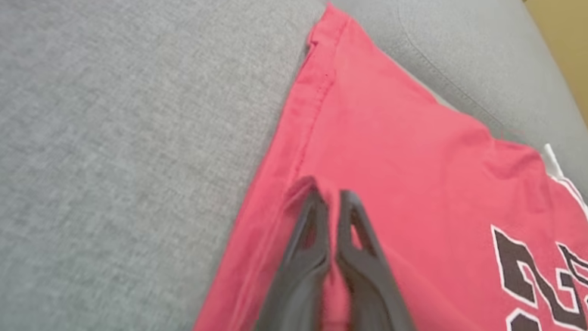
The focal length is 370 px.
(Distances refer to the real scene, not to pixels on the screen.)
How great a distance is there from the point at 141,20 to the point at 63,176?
0.079 metres

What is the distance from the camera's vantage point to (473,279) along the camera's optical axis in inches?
6.78

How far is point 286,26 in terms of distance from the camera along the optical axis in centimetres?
22.1

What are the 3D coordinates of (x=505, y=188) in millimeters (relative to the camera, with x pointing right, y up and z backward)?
(151, -16, -249)

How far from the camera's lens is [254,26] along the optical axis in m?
0.201

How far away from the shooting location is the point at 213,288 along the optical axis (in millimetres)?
109

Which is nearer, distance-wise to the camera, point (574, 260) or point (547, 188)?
point (574, 260)

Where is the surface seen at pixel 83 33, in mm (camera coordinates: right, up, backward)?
(-75, 47, -139)

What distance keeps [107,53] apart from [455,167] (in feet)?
0.646

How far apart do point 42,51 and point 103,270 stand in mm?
76

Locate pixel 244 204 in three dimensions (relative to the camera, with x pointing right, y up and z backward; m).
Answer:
(-0.017, -0.013, -0.131)

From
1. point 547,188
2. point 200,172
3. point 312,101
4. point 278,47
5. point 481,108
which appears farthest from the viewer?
point 481,108

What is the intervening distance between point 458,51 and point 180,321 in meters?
0.496

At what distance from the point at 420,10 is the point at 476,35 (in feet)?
0.341

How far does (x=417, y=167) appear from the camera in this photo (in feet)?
0.664

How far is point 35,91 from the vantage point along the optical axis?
0.118 metres

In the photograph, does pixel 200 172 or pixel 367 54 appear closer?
pixel 200 172

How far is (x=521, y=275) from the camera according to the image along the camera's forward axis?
0.195 meters

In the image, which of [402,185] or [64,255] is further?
[402,185]

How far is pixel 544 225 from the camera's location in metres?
0.249

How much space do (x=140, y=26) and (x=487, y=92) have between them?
46.4cm

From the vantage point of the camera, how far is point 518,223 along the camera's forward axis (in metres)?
0.229

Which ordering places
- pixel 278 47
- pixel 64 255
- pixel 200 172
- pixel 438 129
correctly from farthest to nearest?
pixel 438 129 > pixel 278 47 > pixel 200 172 > pixel 64 255
